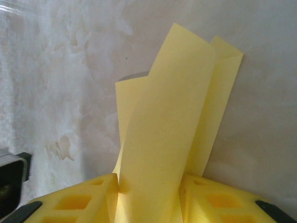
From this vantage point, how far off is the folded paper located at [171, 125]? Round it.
The camera is 9 cm from the folded paper located at [171, 125].
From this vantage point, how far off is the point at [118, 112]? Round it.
The camera is 13 cm from the point at [118, 112].
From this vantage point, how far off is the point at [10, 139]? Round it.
The camera is 38 cm from the point at [10, 139].
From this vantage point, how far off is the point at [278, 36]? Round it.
The camera is 6 cm from the point at [278, 36].
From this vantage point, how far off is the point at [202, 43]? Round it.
The camera is 8 cm from the point at [202, 43].
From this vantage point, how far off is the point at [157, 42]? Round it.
The camera is 10 cm from the point at [157, 42].
